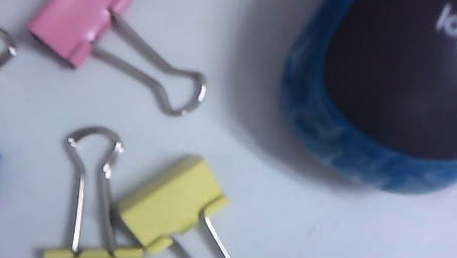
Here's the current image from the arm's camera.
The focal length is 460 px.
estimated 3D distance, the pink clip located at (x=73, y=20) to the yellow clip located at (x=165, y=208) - 0.056 m
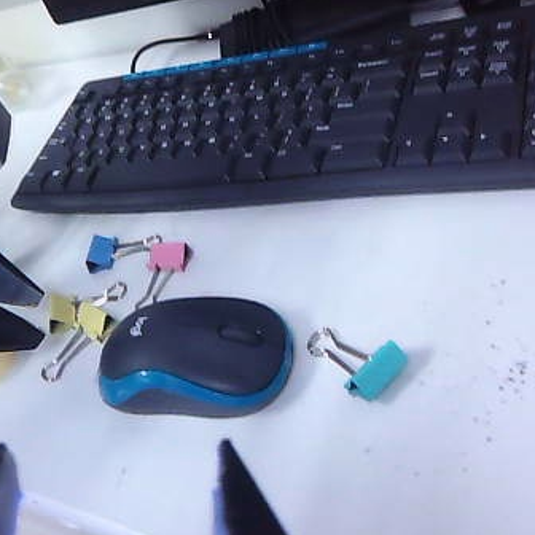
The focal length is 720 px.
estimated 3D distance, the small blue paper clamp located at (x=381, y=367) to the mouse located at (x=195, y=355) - 0.081 m
